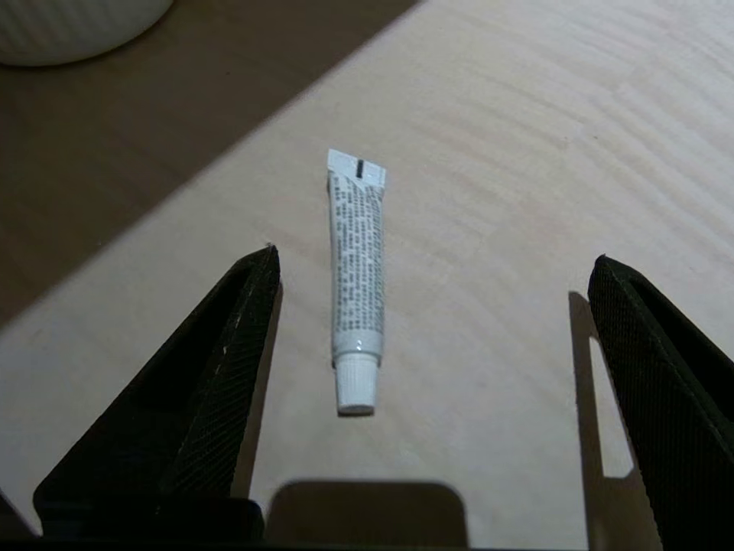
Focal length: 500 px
In camera coordinates, the spot at pixel x=684, y=389 has a depth of 7.6 centimeters.
In camera coordinates, the spot at pixel x=70, y=323 has a depth of 13.1 centimeters.
In camera coordinates, the ribbed cap seen at x=356, y=384 has a depth of 11.6 centimeters.
In camera coordinates, the spot at pixel x=206, y=259 has a depth of 13.8 centimeters.
